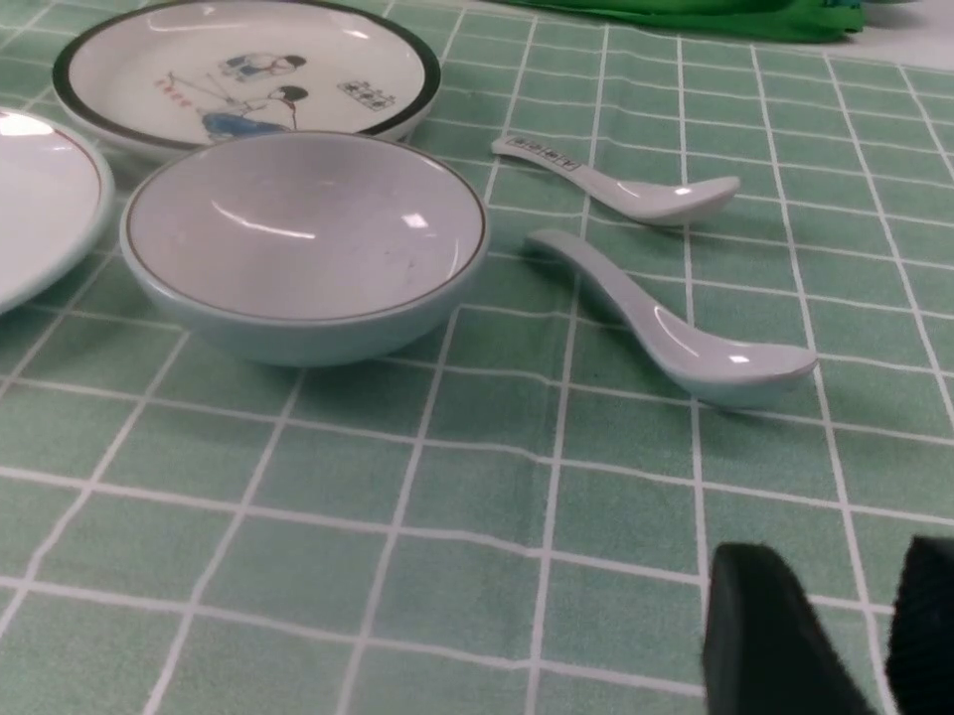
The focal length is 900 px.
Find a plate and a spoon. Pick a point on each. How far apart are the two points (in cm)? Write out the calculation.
Plate: pixel (197, 72), depth: about 48.9 cm
Spoon: pixel (735, 373), depth: about 32.2 cm
Offset across the image: about 29.8 cm
Depth offset = 48.9 - 32.2 = 16.7 cm
Distance = sqrt(offset across the image^2 + depth offset^2) = sqrt(29.8^2 + 16.7^2) = 34.2 cm
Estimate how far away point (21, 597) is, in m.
0.253
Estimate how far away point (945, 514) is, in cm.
30.6
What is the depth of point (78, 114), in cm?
41.3
